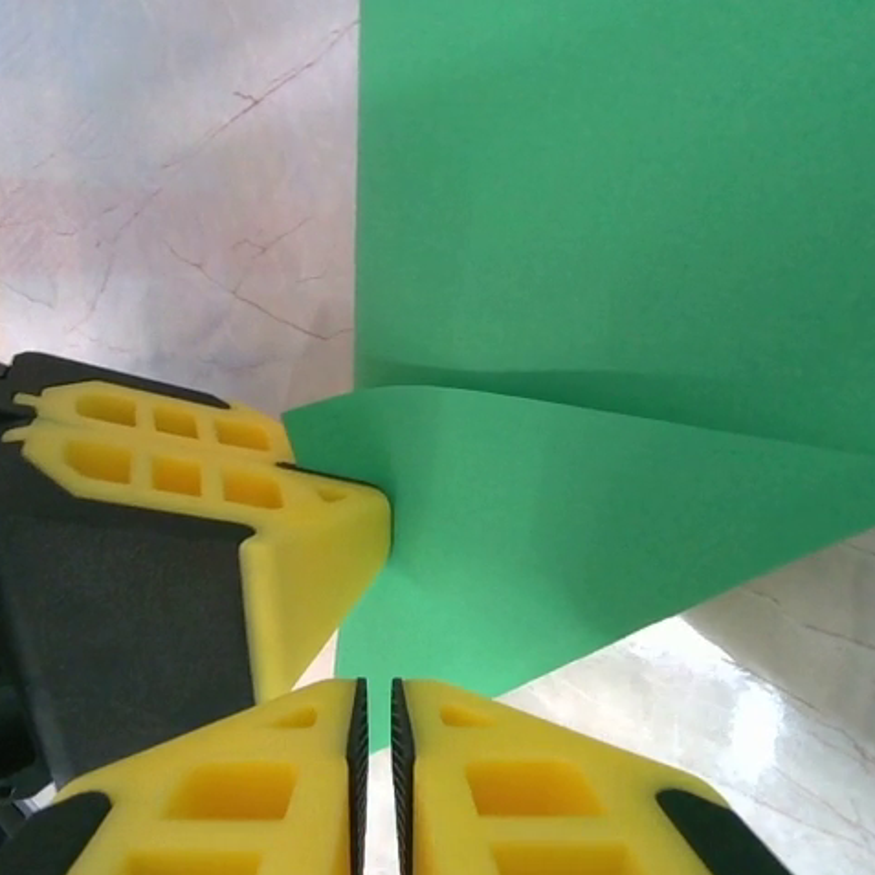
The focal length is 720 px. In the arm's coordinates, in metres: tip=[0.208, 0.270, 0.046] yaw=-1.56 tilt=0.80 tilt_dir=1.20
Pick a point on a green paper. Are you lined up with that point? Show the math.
Green paper: pixel (556, 527)
Where the gripper would land, going straight down: (526, 627)
Gap right in the picture ≈ 0.005 m
Gap up in the picture ≈ 0.019 m
Picture right, in the arm's axes = (cos(yaw), sin(yaw)) = (cos(-1.56), sin(-1.56)) = (0.011, -1.000)
Picture up, in the arm's axes = (-sin(yaw), cos(yaw)) = (1.000, 0.011)
Move = gap right × picture right + gap up × picture up = 0.005 × (0.011, -1.000) + 0.019 × (1.000, 0.011) = (0.019, -0.005) m
Goal = tip + move = (0.208, 0.270) + (0.019, -0.005) = (0.227, 0.265) m
Length of the move = √(0.019² + (-0.005)²) = 0.01965 m
Lined up (within 0.02 m)? 0.01965 < 0.02, so yes
